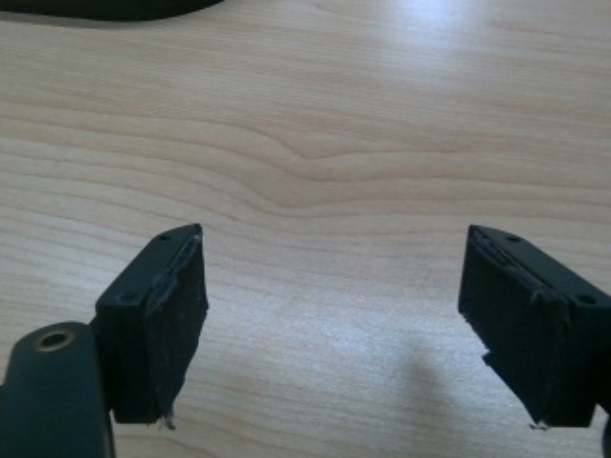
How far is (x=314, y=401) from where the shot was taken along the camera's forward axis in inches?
4.69

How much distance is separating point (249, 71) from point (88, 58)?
0.284 feet

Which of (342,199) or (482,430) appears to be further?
(342,199)

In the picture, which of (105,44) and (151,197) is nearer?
(151,197)

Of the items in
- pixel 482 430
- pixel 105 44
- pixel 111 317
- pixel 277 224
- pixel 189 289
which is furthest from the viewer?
pixel 105 44

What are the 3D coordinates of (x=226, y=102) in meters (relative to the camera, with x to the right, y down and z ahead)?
(-0.036, -0.058, 0.188)

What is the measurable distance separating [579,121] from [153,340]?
7.28 inches

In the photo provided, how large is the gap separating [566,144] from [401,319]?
0.10m

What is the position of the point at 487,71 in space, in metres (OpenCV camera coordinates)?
(0.084, -0.072, 0.191)

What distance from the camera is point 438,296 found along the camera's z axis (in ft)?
0.44

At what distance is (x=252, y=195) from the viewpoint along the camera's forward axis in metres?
0.16

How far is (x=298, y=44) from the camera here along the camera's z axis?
8.19 inches

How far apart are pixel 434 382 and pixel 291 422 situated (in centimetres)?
4.3

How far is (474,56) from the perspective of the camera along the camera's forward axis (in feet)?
0.65

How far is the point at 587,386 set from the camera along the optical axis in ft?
0.23

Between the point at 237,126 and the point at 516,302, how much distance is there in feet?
0.44

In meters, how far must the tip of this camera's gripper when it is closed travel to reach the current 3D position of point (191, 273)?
0.04

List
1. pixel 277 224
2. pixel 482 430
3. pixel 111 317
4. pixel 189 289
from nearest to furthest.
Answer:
pixel 111 317 < pixel 189 289 < pixel 482 430 < pixel 277 224

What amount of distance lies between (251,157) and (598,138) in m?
0.14

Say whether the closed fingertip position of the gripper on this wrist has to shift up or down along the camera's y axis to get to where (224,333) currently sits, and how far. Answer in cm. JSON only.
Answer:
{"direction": "down", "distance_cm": 2.7}

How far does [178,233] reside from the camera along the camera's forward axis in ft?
0.30

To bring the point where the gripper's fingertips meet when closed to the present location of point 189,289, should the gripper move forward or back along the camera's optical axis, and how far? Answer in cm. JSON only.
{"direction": "back", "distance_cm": 2.5}

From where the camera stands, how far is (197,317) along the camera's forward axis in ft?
0.30

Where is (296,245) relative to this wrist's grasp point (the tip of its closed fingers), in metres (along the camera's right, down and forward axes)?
(-0.010, -0.001, 0.034)

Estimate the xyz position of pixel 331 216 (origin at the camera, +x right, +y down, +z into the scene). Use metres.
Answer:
(0.009, -0.005, 0.153)

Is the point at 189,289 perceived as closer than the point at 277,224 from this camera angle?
Yes

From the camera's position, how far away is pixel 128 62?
207 millimetres
